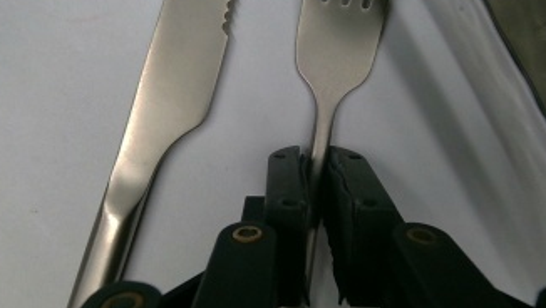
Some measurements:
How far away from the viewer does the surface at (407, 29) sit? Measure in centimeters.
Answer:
It's about 10.4 centimeters away.
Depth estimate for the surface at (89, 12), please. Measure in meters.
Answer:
I'd estimate 0.104 meters.
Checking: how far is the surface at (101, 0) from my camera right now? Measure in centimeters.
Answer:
Depth: 10.4 centimeters.
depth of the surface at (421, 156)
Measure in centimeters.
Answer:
Its depth is about 10.8 centimeters.
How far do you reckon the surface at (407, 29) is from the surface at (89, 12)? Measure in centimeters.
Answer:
Roughly 9.2 centimeters.
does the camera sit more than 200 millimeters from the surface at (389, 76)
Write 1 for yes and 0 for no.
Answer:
0
